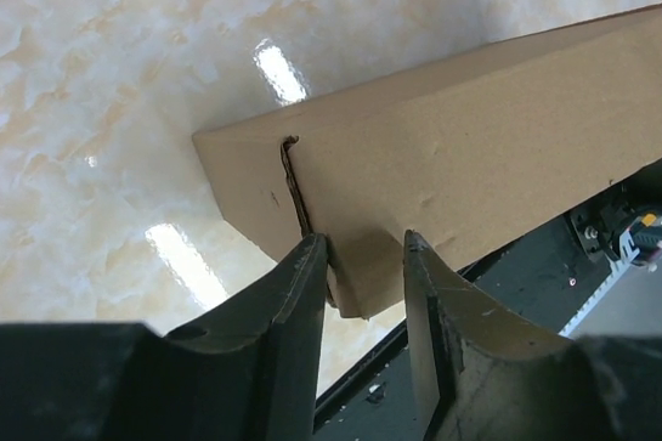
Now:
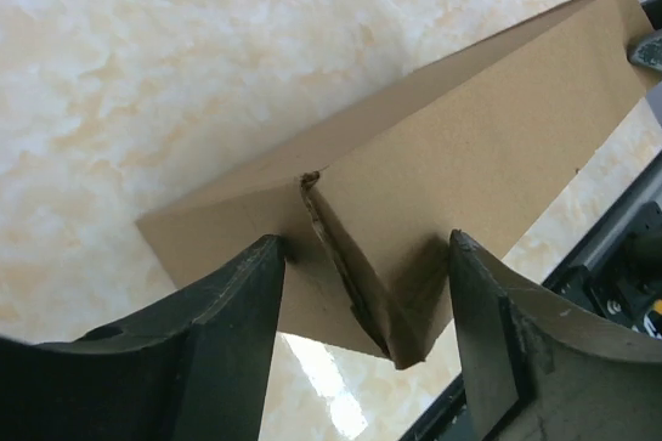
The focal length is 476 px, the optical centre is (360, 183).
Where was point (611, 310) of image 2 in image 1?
[587, 236]
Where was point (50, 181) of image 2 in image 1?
out of view
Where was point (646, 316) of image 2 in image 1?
[626, 233]
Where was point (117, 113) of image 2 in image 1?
[46, 102]
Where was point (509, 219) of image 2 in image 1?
moved
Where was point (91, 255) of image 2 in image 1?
[48, 250]
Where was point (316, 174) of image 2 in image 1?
moved
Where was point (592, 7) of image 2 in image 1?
moved
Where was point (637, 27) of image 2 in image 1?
moved
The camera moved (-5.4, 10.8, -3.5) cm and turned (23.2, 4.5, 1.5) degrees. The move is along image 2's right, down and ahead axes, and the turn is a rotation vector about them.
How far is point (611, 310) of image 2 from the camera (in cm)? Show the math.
In image 1: (587, 236)
Lens distortion: small
Without the rotation = (587, 236) rotated by (-23.2, -4.5, -1.5) degrees = (574, 440)
Parallax in y = 440 − 310 = 130 px
Pixels from centre = 440 − 183 = 257 px
Depth = (focal length × move down − pixels from centre × move ahead) / parallax = (476 × 10.8 − 257 × (-3.5)) / 130 = (5140.8 − (-899.5)) / 130 = 6040.3 / 130 = 46.5 cm
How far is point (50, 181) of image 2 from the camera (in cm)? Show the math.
In image 1: out of view, so can't triangulate
Depth ≈ 25.7 cm
